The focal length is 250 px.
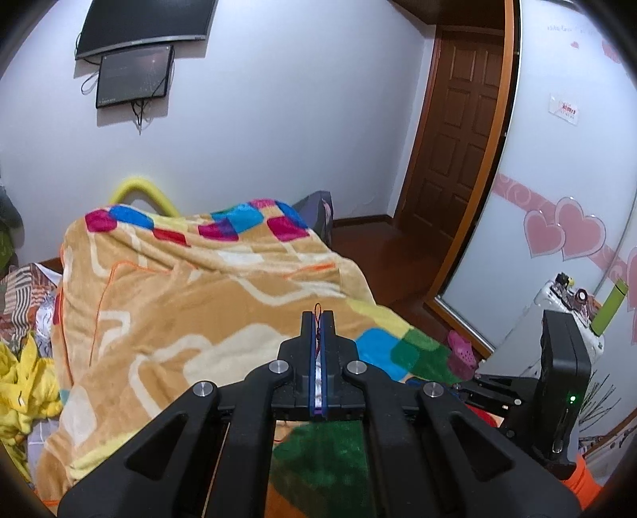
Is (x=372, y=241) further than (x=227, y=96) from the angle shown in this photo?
Yes

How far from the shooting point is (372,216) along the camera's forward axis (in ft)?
7.325

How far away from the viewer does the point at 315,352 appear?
3.72 inches

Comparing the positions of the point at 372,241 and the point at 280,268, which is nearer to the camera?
the point at 280,268

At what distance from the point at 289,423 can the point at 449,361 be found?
11.28 inches

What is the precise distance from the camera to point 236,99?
1.078 metres

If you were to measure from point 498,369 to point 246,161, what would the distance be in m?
1.665

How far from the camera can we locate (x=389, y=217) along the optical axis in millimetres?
2314

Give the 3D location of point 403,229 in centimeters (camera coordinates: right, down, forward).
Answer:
(78.8, -25.6, 218.5)

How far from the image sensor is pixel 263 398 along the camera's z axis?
0.210 ft

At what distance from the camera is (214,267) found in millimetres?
552

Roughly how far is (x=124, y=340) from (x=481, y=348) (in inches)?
57.05

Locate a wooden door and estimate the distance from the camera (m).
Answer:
(458,132), 1.475 m

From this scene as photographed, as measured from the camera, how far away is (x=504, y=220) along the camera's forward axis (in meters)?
0.889

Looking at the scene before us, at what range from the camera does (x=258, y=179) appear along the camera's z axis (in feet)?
4.698

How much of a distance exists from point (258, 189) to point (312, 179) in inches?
15.57

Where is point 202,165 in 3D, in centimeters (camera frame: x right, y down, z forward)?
(-64.9, -50.8, 119.0)

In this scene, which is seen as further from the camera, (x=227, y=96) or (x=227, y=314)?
(x=227, y=96)
